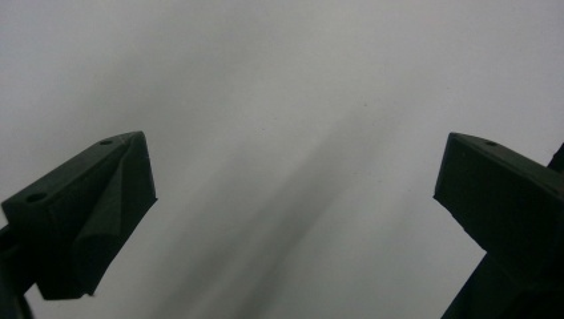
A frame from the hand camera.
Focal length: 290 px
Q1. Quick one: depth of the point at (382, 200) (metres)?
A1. 0.144 m

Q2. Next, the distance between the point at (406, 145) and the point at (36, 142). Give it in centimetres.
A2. 17.1 cm

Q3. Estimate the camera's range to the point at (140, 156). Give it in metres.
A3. 0.081 m

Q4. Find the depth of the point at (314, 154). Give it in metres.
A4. 0.140 m

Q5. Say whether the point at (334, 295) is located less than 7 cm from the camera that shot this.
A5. No

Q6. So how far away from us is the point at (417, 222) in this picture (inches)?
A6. 5.8 in

